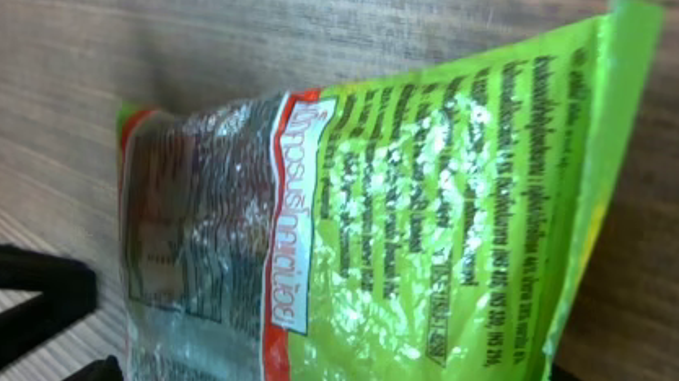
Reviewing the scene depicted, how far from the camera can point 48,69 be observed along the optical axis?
8.63 inches

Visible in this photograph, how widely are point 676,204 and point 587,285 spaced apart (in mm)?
23

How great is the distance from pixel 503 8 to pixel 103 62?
0.15 metres

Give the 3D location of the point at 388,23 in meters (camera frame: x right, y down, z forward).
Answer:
(0.012, -0.041, 0.130)

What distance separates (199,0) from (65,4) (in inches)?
3.12

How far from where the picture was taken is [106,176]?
20.3 cm

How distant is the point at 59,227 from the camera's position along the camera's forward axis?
22.7 cm

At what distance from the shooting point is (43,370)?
0.25 metres

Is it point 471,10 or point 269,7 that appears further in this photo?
point 269,7

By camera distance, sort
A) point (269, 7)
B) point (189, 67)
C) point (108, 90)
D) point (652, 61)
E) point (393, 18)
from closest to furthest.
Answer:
point (652, 61)
point (393, 18)
point (269, 7)
point (189, 67)
point (108, 90)

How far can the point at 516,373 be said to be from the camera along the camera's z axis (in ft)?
0.30

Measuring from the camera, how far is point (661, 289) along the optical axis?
103 mm

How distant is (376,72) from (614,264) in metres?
0.07

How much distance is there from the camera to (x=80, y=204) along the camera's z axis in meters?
0.21

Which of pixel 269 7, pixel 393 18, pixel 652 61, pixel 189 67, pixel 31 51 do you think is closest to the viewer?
pixel 652 61

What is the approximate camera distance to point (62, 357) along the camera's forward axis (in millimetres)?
238

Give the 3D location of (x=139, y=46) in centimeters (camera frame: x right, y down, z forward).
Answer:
(-7.0, -5.1, 18.4)

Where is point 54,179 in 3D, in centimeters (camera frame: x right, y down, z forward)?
(-12.4, -0.5, 22.6)

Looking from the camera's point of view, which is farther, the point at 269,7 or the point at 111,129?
the point at 111,129

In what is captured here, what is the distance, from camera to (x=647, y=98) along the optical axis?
0.10 metres

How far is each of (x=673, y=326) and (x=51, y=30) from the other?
0.23 meters

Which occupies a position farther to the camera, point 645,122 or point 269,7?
point 269,7
